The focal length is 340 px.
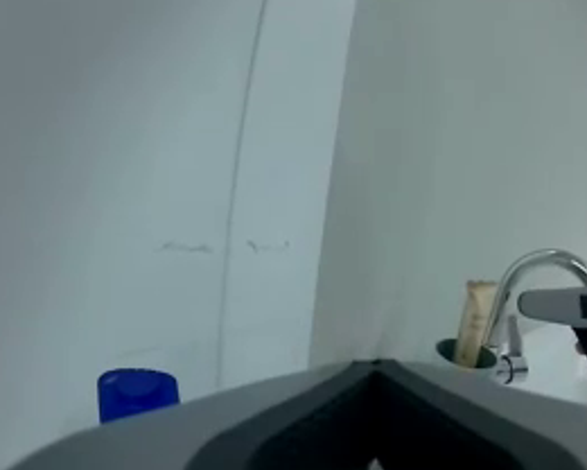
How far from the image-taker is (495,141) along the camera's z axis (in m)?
0.64

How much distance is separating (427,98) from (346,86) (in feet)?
0.56

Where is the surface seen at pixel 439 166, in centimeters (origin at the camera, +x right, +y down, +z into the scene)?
(26.6, -12.7, 57.9)

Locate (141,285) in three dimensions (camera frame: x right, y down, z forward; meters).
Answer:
(-0.132, 0.045, 0.295)

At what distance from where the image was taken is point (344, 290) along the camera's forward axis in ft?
1.79

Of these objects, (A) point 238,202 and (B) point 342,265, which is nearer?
(A) point 238,202

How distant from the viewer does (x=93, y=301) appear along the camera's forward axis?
11.12 inches

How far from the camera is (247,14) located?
0.904ft

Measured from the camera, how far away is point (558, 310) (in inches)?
9.04

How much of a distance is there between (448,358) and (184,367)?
0.978ft

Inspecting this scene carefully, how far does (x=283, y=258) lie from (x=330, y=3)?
0.26m

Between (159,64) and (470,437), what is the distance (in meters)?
0.31

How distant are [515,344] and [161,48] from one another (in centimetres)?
57.6

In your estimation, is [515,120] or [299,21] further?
[515,120]

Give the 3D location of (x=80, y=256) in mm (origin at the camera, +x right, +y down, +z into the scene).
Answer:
(-177, 20, 272)

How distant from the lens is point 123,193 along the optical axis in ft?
0.90

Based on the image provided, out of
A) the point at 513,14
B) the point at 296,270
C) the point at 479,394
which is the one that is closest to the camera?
the point at 479,394

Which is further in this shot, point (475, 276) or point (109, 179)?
point (475, 276)

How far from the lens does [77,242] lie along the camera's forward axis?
10.61 inches

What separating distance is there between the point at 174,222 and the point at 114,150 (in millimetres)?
77

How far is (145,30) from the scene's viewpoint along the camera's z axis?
25.2cm

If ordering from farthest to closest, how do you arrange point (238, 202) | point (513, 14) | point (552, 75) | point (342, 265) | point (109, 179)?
point (552, 75) > point (513, 14) > point (342, 265) > point (238, 202) > point (109, 179)

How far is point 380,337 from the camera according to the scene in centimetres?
59.7
